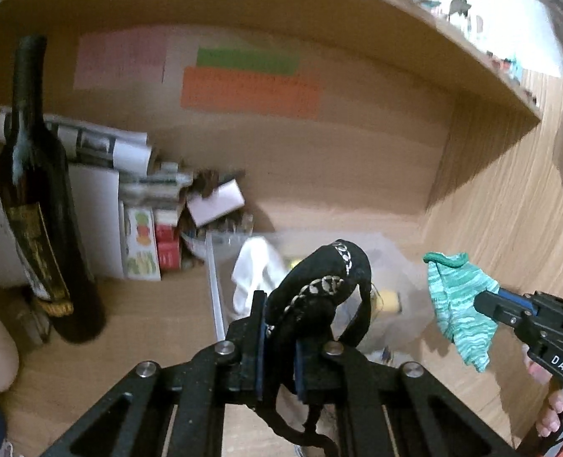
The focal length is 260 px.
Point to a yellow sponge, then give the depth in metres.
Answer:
(390, 302), 0.250 metres

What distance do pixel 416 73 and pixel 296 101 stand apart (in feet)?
0.754

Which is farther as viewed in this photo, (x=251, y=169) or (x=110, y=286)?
(x=251, y=169)

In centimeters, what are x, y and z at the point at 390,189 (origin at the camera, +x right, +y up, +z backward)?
(22.2, 8.1, -49.1)

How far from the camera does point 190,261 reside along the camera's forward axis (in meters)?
0.351

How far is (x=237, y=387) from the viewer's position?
6.5cm

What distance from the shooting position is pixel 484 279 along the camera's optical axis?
15.1cm

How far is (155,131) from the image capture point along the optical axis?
0.325m

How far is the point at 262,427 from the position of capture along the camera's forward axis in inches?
6.92

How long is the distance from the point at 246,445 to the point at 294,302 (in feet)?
0.575

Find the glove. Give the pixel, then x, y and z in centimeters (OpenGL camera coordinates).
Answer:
(457, 298), at (13.4, -5.2, -15.7)

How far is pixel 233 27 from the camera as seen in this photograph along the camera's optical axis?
0.275m

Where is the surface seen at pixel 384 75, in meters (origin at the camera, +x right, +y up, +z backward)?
(0.178, 0.266, -0.363)

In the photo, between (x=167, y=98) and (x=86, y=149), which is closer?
(x=86, y=149)

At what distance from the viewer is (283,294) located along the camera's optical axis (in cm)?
8.9

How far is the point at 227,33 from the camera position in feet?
0.916

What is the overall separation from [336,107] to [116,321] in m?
0.436

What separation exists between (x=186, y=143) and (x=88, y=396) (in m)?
0.349

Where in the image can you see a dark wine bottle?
(42,214)

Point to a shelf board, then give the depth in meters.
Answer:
(469, 63), 0.186 meters

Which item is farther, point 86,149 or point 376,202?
point 376,202
